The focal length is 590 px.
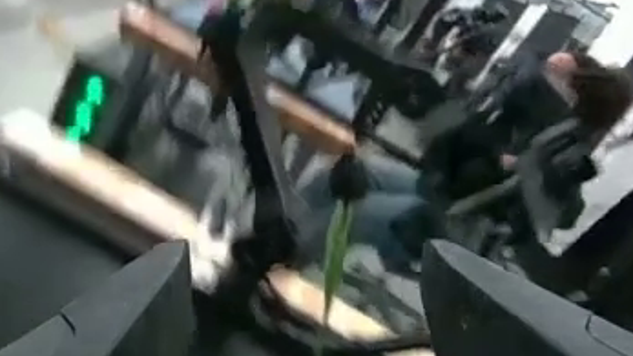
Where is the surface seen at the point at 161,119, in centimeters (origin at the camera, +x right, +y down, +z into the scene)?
(-74.4, -27.8, 276.4)

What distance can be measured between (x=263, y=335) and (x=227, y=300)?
64 mm

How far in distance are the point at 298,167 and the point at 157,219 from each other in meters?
1.097

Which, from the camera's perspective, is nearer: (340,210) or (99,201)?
(340,210)

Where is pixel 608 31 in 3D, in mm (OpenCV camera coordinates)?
(2109, -1064, 4483)

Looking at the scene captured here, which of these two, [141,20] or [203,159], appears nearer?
[141,20]

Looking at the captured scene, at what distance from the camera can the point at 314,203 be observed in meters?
0.735

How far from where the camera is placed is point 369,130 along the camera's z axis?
191.0 cm

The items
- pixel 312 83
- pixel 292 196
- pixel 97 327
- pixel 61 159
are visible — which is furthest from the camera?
pixel 312 83

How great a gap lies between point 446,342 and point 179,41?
1.708 meters

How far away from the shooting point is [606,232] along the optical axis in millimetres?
3466

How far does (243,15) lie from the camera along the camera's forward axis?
27.28 inches

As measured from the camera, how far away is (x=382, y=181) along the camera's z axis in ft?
1.868

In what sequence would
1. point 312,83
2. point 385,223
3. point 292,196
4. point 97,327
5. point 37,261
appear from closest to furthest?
point 97,327, point 385,223, point 37,261, point 292,196, point 312,83

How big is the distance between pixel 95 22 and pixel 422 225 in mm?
3882

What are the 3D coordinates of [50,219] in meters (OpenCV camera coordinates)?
(-0.331, 0.052, 0.704)

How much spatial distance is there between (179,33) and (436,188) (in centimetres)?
136.1

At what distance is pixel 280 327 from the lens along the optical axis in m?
0.746

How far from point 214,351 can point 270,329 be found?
0.092 m

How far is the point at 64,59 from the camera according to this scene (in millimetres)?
3182

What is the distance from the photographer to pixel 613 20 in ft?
14.684

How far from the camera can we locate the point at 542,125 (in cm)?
55.1
